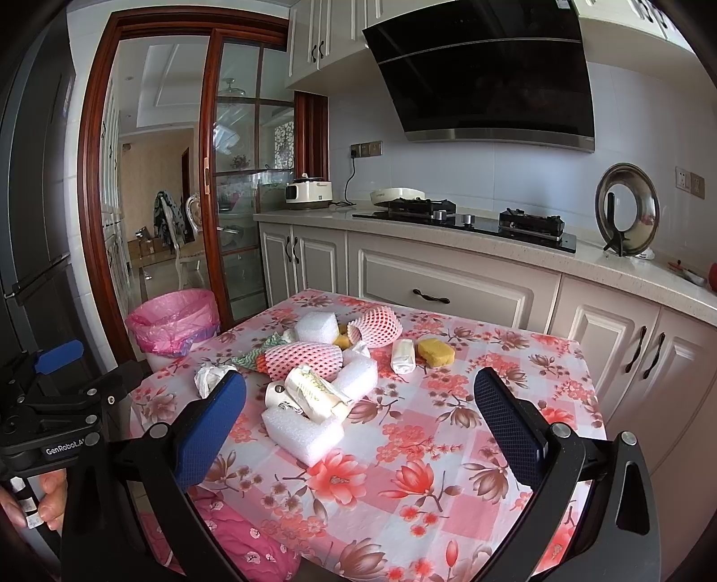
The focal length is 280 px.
Prompt: Which is farther from the spot the photo was taken from, the point at (239, 159) or the point at (574, 368)?
Response: point at (239, 159)

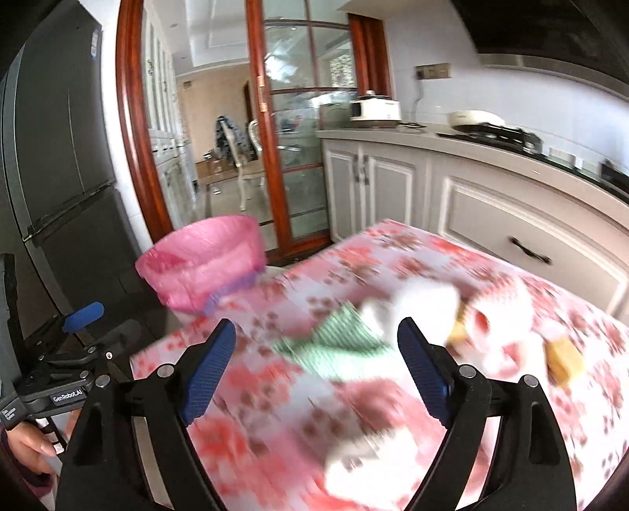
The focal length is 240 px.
Prompt: Which is farther from the spot the photo was taken from, the point at (298, 86) or the point at (229, 97)?
Response: point at (229, 97)

